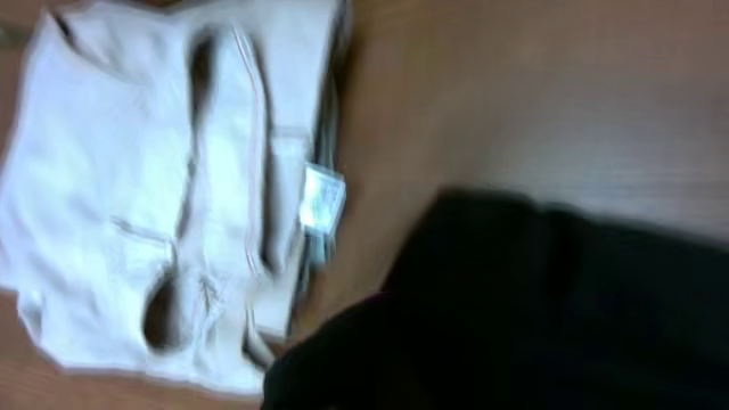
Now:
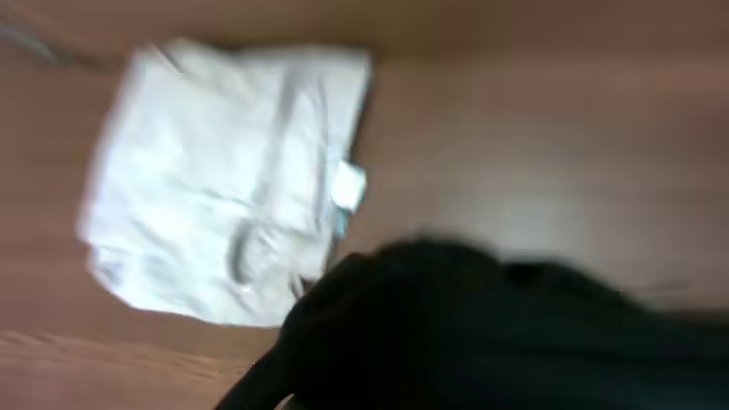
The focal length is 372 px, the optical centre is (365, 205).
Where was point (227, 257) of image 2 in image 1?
[141, 322]
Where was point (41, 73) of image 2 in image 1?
out of view
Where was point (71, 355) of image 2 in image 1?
[42, 395]
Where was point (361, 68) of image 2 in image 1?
[325, 5]
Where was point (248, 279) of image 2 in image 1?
[185, 341]
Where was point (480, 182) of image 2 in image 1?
[535, 176]
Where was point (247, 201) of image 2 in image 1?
[165, 233]
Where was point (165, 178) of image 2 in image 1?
[69, 201]
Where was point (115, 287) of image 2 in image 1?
[39, 341]
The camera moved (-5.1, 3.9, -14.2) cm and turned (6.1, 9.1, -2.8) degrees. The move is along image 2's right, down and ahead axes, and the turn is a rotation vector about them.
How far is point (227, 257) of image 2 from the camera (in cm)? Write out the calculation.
Match in image 1: (141, 322)
Lens distortion: small
Corrected for the turn = (141, 322) rotated by (-6.1, -9.1, 2.8) degrees = (31, 371)
Disparity in x = 31 - 227 = -196 px
Pixels from centre = 31 - 365 = -334 px
Depth = (focal length * move right - pixels from centre * move ahead) / disparity = (372 * (-5.1) - (-334) * (-14.2)) / (-196) = (-1897.2 - 4742.8) / (-196) = -6640 / (-196) = 33.9 cm
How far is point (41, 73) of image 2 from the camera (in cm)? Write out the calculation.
Match in image 1: out of view, so can't triangulate
Depth ≈ 55.6 cm
